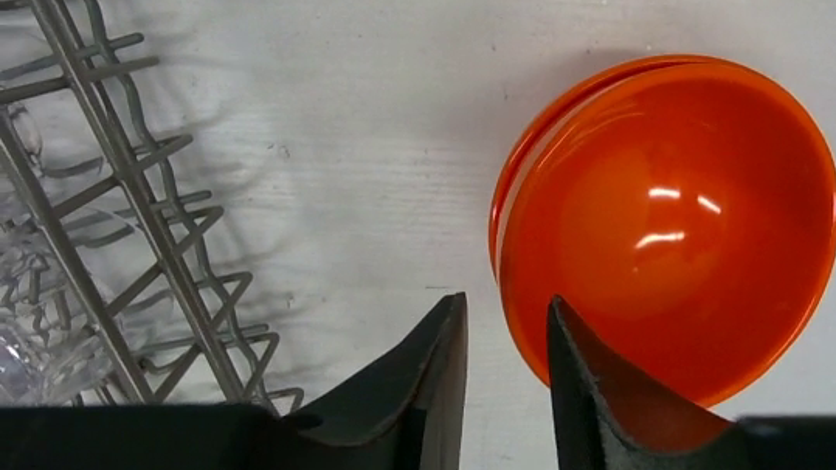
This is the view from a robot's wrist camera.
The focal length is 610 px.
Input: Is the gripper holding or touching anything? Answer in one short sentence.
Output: The gripper's jaws are open with nothing held between them, though one jaw overlaps the rim of an orange bowl in view and may be touching it.
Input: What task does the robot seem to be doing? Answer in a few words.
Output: Probably picking up orange dishware
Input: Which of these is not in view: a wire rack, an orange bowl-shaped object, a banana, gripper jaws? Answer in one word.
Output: Banana
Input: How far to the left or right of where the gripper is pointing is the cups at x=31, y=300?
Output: 14.3 cm to the left
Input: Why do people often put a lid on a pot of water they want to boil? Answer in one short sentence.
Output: A lid traps heat so the water boils sooner.
